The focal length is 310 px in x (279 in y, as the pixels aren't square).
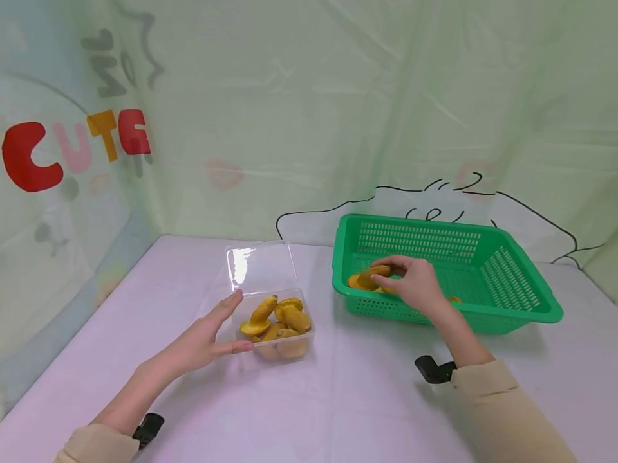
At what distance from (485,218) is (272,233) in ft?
1.579

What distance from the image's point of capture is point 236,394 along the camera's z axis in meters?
0.448

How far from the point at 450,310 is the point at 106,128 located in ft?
2.137

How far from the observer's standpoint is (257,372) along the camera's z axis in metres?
0.485

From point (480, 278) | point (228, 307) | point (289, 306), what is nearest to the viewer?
point (228, 307)

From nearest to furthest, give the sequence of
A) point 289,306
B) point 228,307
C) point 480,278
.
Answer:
point 228,307 → point 289,306 → point 480,278

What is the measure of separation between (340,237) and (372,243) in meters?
0.135

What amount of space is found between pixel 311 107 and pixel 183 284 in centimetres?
46.4

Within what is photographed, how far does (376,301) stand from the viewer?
53.3 cm

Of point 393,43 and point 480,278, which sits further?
point 480,278

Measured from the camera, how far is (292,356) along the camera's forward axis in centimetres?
50.0

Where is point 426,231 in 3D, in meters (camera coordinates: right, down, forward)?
(0.260, -0.001, 0.703)

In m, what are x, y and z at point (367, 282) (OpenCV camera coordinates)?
(0.100, 0.097, 0.535)

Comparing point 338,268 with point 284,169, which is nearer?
point 338,268

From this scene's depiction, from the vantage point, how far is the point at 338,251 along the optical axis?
59.2 centimetres

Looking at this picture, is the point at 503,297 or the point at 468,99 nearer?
the point at 468,99

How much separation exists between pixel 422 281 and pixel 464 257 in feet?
1.092

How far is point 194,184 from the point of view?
0.681 metres

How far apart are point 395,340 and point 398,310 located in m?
0.061

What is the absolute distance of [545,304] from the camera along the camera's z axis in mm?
500

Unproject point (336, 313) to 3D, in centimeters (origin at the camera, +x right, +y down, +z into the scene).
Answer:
(5.2, 17.5, 59.5)

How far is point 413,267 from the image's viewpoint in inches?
17.96

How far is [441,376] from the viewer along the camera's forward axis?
412 millimetres
